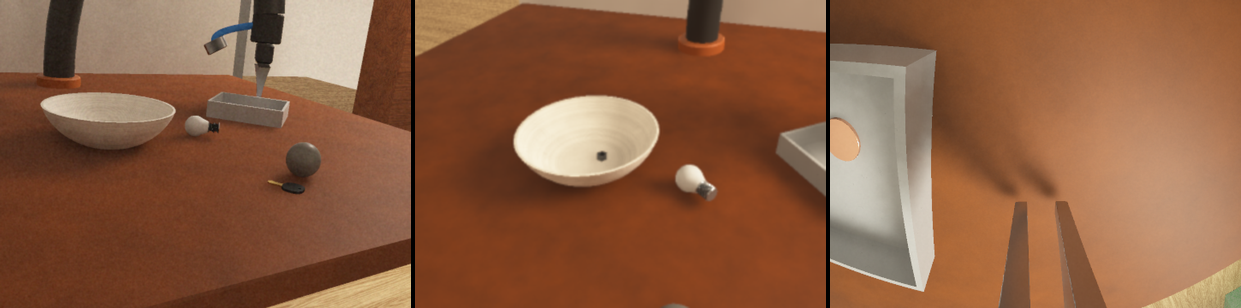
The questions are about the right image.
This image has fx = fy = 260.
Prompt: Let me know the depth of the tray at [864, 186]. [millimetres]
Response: 127 millimetres.

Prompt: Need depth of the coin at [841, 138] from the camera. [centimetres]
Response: 10.9 centimetres.

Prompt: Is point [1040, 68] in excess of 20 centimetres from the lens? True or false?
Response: False.

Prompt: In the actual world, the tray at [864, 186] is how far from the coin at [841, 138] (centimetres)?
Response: 3.3 centimetres.

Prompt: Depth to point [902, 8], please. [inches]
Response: 3.3 inches.

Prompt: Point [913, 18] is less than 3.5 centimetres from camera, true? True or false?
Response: False.

